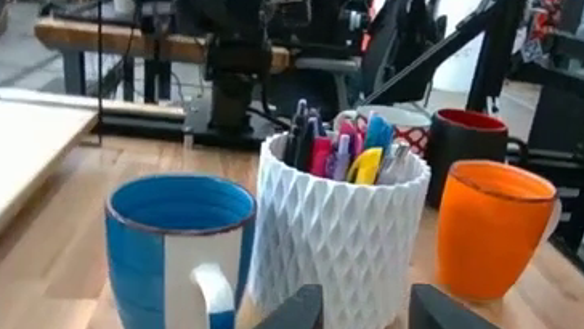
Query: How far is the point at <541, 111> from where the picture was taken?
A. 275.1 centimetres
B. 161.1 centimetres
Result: A. 275.1 centimetres
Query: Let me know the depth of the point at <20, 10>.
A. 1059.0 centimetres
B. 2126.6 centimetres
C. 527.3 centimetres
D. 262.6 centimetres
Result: C. 527.3 centimetres
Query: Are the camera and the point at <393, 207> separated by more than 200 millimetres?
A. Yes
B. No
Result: A. Yes
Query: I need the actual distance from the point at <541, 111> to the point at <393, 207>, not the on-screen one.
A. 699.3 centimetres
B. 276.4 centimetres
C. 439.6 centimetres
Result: B. 276.4 centimetres
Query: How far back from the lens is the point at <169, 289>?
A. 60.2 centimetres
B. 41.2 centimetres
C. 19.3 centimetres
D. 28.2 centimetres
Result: D. 28.2 centimetres
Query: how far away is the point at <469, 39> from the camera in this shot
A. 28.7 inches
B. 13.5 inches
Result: A. 28.7 inches
